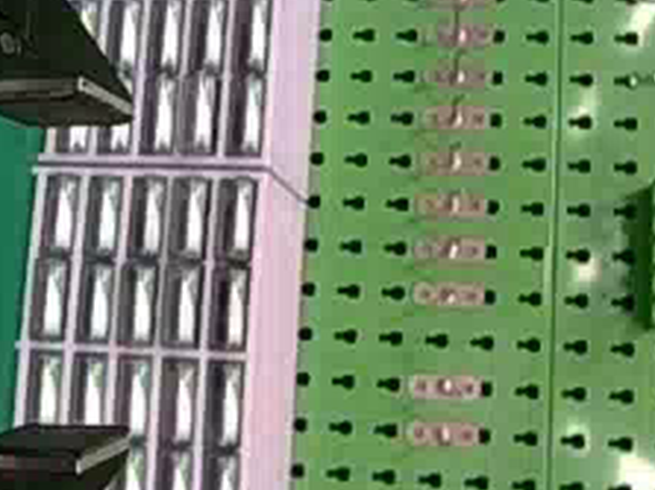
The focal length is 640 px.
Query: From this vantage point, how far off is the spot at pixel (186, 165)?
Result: 23.4 in
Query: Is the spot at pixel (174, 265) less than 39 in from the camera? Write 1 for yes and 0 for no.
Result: 1
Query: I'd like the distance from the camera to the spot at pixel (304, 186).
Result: 28.1 in
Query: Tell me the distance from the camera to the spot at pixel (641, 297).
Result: 25.0 in
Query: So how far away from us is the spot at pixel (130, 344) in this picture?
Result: 22.8 in
